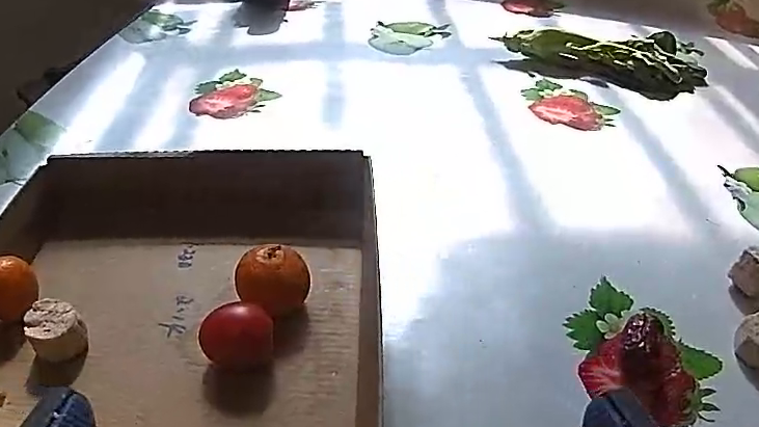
For a two-finger grasp, how wide is the tomato at (x=236, y=336)? [centimetres]
Something like 3.2 cm.
Please tell me the depth of the tomato at (x=236, y=336) as seen from the camera. [centimetres]
25.9 cm, roughly.
Range to the orange at (x=270, y=274)? [centimetres]
Looks like 28.5 cm.
